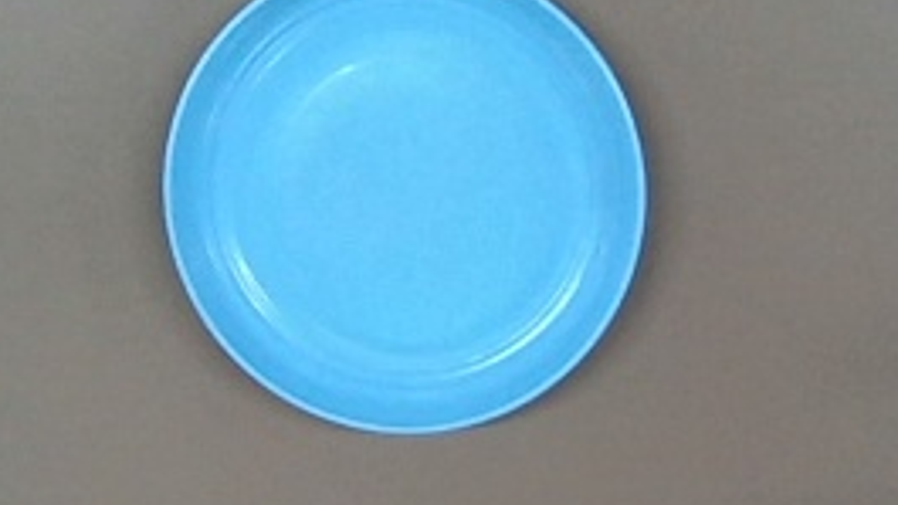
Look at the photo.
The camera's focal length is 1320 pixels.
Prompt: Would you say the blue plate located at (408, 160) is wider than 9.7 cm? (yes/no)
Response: Yes

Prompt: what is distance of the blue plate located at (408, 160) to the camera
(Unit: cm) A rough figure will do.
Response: 55 cm

